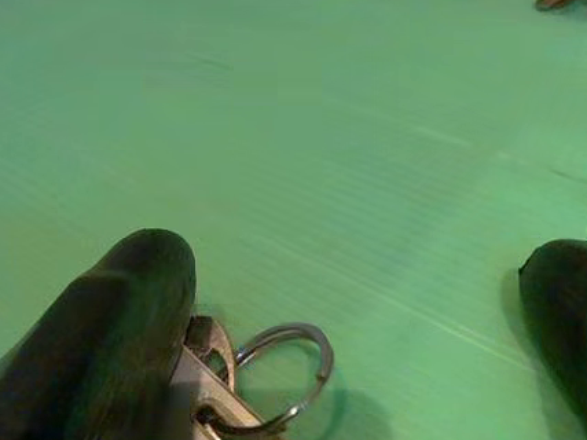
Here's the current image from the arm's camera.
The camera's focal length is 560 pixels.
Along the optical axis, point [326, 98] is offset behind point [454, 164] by 1.2 inches.
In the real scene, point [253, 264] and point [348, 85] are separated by 2.9 inches, point to point.
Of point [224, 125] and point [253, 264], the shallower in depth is point [253, 264].
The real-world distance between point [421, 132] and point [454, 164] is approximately 0.6 inches.
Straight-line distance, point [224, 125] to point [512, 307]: 3.9 inches.
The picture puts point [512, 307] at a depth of 4.3 inches.
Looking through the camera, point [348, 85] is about 6.9 inches away.
